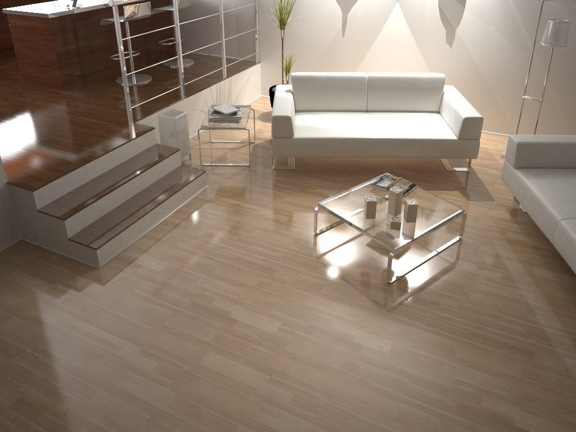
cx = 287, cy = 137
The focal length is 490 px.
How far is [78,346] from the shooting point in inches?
102

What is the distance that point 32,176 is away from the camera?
3.39 metres

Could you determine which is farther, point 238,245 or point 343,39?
point 343,39

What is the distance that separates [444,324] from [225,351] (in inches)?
47.7

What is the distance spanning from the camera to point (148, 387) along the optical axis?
2.37 meters

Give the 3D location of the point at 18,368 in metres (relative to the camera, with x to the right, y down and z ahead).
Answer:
(-1.35, 1.16, 2.48)

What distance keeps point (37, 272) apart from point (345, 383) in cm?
206

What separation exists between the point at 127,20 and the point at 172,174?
6.21 ft

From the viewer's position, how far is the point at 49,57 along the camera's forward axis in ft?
16.6

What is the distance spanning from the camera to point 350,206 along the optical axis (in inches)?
134

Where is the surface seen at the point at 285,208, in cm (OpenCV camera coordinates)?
(-2, 56, 386)

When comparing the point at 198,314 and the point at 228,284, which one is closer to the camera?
the point at 198,314

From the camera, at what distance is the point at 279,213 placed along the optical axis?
379cm

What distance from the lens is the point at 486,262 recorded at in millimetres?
3239

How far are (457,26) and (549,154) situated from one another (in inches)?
74.5

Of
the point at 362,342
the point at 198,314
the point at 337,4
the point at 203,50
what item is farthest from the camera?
the point at 203,50

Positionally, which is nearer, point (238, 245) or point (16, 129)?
point (238, 245)

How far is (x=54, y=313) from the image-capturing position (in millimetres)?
2822

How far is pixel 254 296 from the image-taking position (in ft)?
9.69

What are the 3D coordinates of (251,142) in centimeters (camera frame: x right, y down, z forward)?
(-37, 5, 501)

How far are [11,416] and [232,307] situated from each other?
116 cm

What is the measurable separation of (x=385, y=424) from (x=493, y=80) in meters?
3.79

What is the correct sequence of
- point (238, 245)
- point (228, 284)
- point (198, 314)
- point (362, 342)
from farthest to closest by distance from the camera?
1. point (238, 245)
2. point (228, 284)
3. point (198, 314)
4. point (362, 342)
